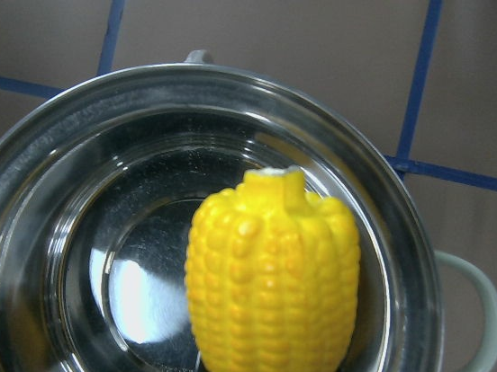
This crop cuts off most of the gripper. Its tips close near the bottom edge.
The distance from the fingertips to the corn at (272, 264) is 6.0 cm.
